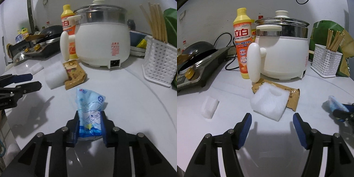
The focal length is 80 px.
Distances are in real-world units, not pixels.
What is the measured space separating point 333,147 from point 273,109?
11.7 cm

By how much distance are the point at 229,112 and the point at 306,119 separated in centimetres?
17.4

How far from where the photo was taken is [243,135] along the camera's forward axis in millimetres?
78

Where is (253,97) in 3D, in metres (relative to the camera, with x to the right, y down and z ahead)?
(-0.022, 0.018, 0.160)

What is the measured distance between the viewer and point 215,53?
0.331m

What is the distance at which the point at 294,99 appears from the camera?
18.6cm

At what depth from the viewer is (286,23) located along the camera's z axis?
0.149m

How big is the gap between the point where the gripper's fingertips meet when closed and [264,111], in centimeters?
2.8

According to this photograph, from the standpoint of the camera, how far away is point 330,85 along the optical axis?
233 millimetres

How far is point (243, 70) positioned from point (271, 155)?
24.1 centimetres

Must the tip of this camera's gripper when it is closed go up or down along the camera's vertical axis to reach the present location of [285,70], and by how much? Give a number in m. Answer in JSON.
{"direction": "up", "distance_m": 0.091}

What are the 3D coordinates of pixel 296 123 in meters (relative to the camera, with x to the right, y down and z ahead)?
(0.039, 0.045, 0.094)

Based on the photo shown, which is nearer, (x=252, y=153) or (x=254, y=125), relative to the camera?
(x=252, y=153)

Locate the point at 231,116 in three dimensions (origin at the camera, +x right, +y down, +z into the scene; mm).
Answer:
(-78, 61, 171)

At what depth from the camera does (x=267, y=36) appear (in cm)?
18.0

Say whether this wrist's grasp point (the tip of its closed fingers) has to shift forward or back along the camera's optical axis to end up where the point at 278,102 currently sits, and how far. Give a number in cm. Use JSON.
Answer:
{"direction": "forward", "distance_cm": 2.5}

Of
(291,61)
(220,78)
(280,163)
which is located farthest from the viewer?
(220,78)

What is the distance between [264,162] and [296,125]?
8.2cm

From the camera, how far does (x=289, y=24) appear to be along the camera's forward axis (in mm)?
150

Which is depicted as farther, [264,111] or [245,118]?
[264,111]

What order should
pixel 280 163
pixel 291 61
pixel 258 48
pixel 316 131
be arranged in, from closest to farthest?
pixel 316 131 < pixel 280 163 < pixel 258 48 < pixel 291 61

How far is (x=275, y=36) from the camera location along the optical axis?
171 millimetres

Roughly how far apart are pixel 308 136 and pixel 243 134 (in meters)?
0.068

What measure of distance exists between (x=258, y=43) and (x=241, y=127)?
20.5cm

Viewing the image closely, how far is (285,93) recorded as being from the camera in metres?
0.161

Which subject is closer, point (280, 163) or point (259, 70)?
point (280, 163)

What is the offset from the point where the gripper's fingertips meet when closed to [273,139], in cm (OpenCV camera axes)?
(0.4, 4.8, 0.0)
